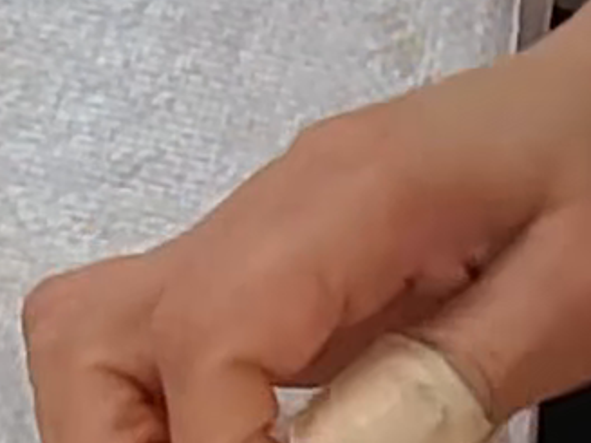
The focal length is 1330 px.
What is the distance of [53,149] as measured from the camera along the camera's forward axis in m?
0.293

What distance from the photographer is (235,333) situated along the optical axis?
17.8 centimetres

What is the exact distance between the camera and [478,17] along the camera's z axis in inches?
12.30

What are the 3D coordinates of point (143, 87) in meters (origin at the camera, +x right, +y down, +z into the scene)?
(-0.034, -0.030, 0.299)

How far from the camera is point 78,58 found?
302mm

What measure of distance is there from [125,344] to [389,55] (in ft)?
0.438

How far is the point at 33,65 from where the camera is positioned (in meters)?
0.302

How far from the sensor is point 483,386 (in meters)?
0.189

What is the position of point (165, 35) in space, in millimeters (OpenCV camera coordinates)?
(-30, -43, 305)

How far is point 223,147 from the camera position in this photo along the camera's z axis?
29.3cm

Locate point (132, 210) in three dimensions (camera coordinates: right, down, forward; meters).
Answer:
(-0.035, -0.002, 0.287)

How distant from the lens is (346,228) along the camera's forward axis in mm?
183

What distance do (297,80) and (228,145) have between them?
23mm

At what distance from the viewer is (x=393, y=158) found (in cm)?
18.9
